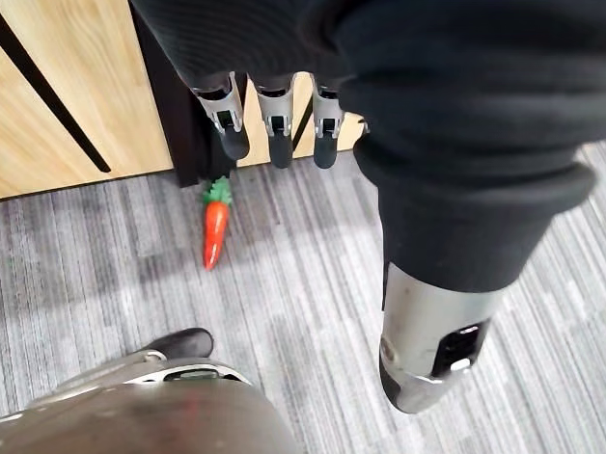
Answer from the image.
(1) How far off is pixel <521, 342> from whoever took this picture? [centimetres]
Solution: approx. 71.8cm
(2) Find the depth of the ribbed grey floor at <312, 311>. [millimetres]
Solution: approx. 626mm
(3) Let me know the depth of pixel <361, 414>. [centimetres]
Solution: approx. 58.8cm
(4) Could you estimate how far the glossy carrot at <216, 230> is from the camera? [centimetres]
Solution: approx. 60.7cm
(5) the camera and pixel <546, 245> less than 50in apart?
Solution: yep
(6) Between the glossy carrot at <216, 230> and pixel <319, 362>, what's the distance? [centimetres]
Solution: approx. 35.0cm
